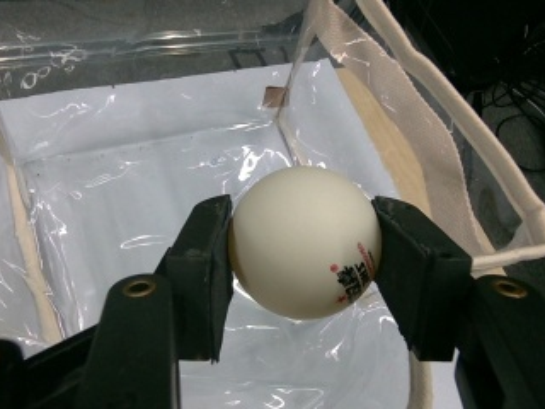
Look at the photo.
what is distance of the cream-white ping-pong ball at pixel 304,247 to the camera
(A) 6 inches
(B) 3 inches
(B)

